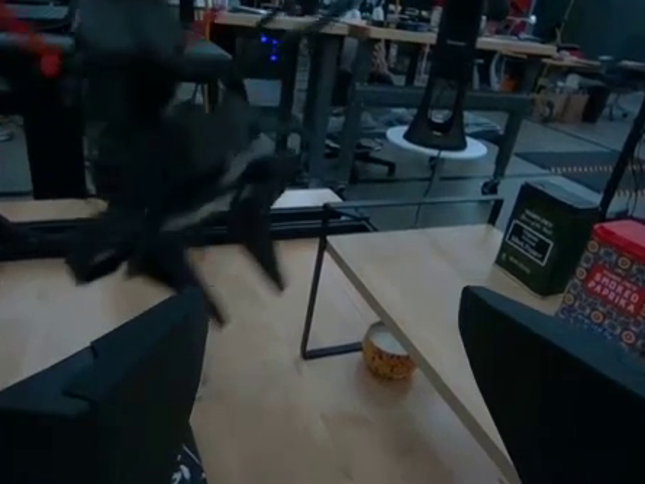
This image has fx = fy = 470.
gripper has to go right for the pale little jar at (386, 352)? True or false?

true

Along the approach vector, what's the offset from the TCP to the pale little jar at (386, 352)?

about 0.307 meters

